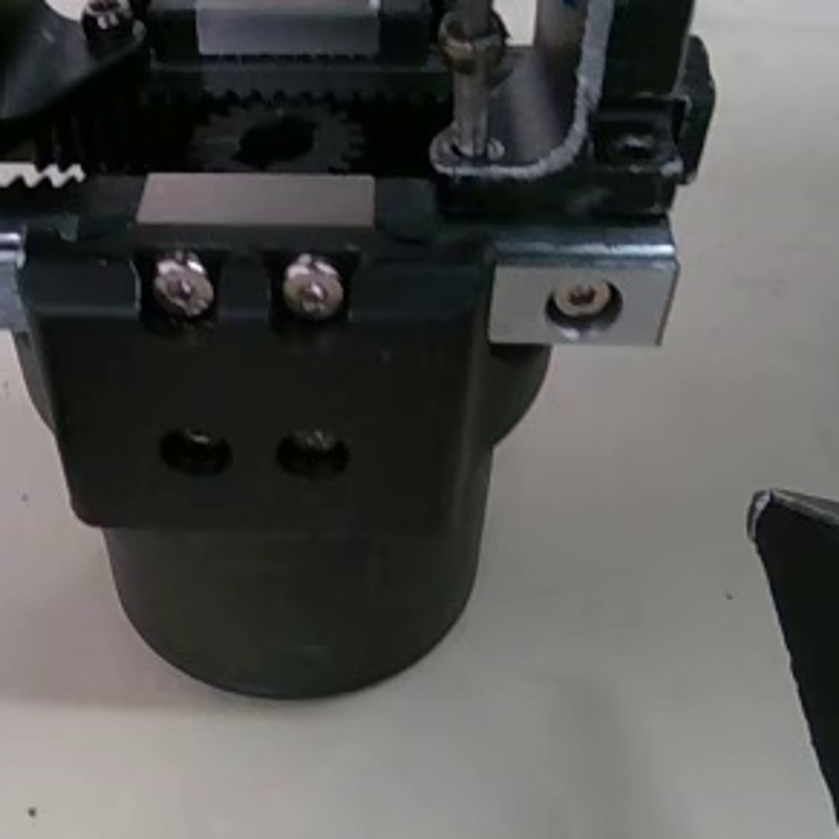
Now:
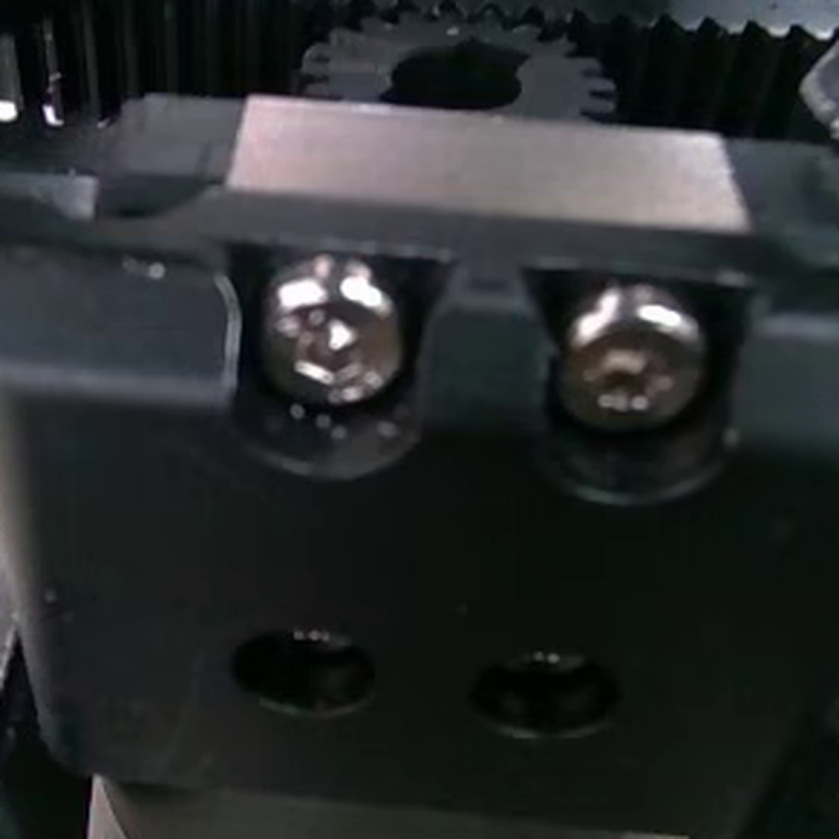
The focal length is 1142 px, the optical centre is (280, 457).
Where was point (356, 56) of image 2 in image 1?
[222, 132]
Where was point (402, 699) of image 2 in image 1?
[252, 467]
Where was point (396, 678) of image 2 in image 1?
[246, 455]
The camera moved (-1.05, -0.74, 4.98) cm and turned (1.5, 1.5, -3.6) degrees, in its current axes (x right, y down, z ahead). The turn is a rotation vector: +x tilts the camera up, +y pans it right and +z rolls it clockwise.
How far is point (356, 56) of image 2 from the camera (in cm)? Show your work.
Same point in image 1: (222, 132)
Lens distortion: small
With the camera's turn undone = (222, 132) rotated by (-1.5, -1.5, 3.6) degrees = (212, 160)
Disparity in x = 212 - 356 = -144 px
Pixels from centre = 212 - 280 = -68 px
Depth = (focal length · move right - pixels from centre · move ahead) / disparity = (1142 · (-1.05) - (-68) · 4.98) / (-144) = (-1199.1 - (-338.64)) / (-144) = -860.46 / (-144) = 6.0 cm
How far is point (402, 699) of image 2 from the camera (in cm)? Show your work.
Same point in image 1: (252, 467)
Lens distortion: small
With the camera's turn undone = (252, 467) rotated by (-1.5, -1.5, 3.6) degrees = (221, 494)
Disparity in y = 494 - 699 = -205 px
Pixels from centre = 494 - 457 = 37 px
Depth = (focal length · move down - pixels from centre · move ahead) / disparity = (1142 · (-0.74) - 37 · 4.98) / (-205) = (-845.08 - 184.26) / (-205) = -1029.34 / (-205) = 5.0 cm
